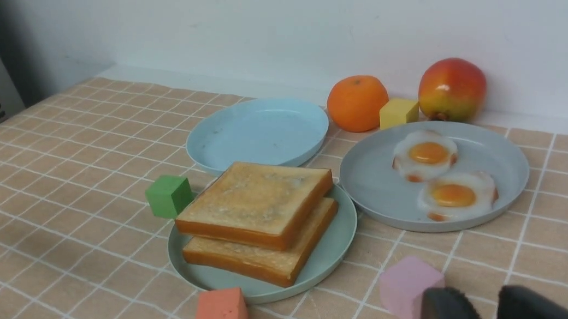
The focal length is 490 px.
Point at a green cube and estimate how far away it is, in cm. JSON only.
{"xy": [169, 192], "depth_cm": 52.8}
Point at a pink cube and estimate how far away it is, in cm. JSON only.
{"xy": [409, 277], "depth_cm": 37.9}
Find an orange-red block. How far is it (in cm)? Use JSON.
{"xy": [222, 312], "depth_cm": 38.1}
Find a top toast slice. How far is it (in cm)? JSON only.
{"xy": [252, 209], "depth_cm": 45.8}
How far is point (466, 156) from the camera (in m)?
0.544
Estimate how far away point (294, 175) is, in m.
0.497
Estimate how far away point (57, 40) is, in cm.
102.4
